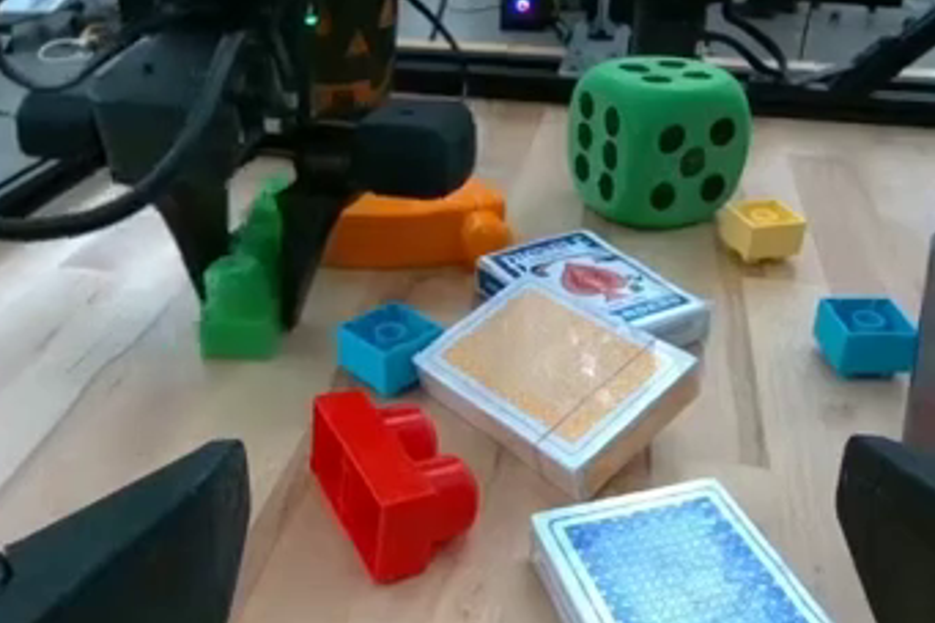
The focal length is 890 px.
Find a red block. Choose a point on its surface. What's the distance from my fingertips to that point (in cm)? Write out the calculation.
Where the fingertips would meet: pixel (553, 473), depth ~ 11.0 cm
Red block: pixel (398, 489), depth ~ 27.8 cm
Forward = object depth - fingertip depth = 27.8 - 11.0 = 16.8 cm
Right of the fingertips ~ -3.3 cm
Down from the fingertips ~ 3.5 cm
Total distance = sqrt(forward**2 + right**2 + down**2) = sqrt(16.8**2 + (-3.3)**2 + 3.5**2) = 17.5 cm
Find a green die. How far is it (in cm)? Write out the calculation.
Location: (662, 105)
Opposite edges: (568, 142), (747, 142)
Apparent span = 747 - 568 = 179 px
Actual span ~ 10.2 cm
Distance = focal length * actual span / apparent span = 890 * 10.2 / 179 = 50.7 cm
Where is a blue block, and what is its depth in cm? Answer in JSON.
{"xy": [382, 338], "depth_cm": 36.7}
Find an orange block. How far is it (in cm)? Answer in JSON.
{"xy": [393, 231], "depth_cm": 46.0}
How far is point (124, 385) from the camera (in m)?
0.38
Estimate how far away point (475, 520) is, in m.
0.31
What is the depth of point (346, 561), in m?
0.29
